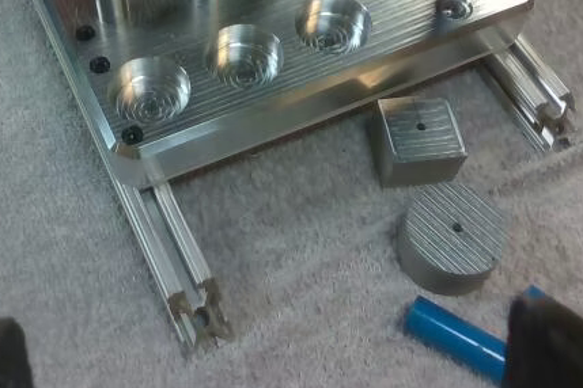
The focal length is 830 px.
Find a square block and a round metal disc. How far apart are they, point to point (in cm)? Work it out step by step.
Square block: at (416, 141), depth ≈ 41.3 cm
Round metal disc: at (453, 232), depth ≈ 38.8 cm
Difference in the image plane ≈ 4.3 cm
Depth difference = 41.3 − 38.8 = 2.5 cm
Distance = √(difference in the image plane² + depth difference²) = √(4.3² + 2.5²) = 5.0 cm
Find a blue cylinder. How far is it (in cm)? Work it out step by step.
Pixel: (440, 328)
Edge pixels: (449, 355), (467, 323)
Size in the image = √((467 − 449)² + (355 − 323)²) = 37 px
Actual size ≈ 1.7 cm
Depth = focal length × actual size ÷ size in the image = 830 × 1.7 ÷ 37 = 38.1 cm
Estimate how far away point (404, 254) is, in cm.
39.8
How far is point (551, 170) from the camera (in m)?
0.44
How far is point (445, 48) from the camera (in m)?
0.42
